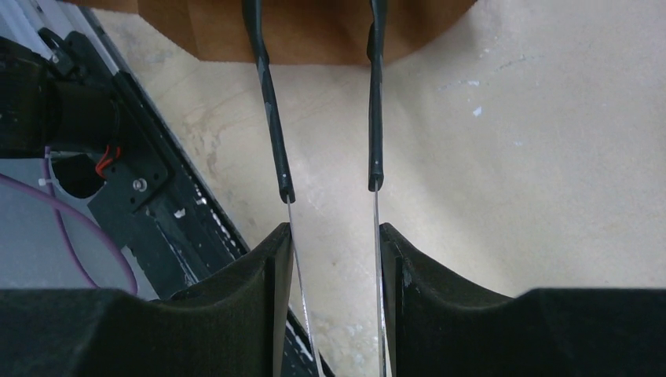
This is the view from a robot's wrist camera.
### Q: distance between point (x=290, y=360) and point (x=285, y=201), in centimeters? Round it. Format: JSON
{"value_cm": 22}

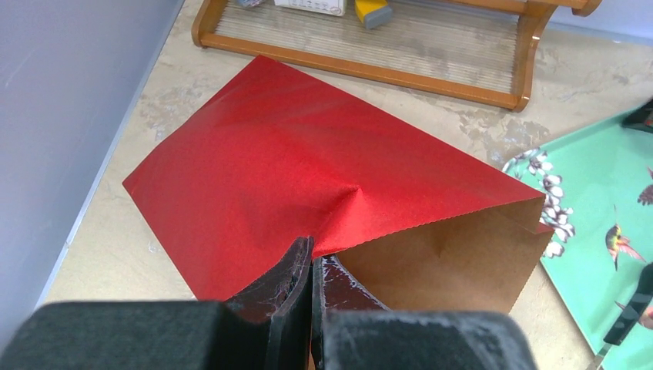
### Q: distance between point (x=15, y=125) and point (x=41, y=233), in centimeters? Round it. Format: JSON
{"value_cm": 15}

